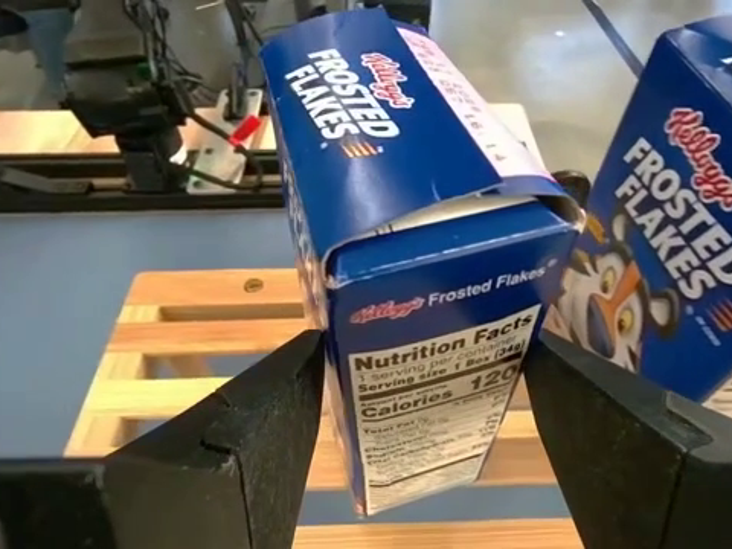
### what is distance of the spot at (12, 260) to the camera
Looks like 47.4 cm.

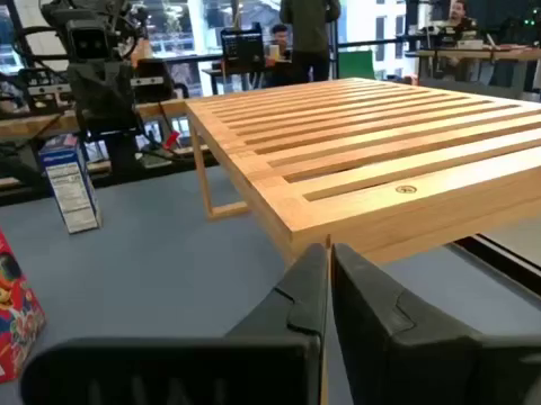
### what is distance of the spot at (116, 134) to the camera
Looks like 70.2 cm.

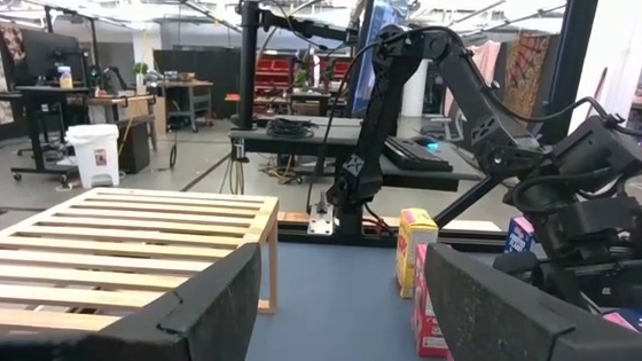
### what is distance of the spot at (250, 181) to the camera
Looks like 383.1 cm.

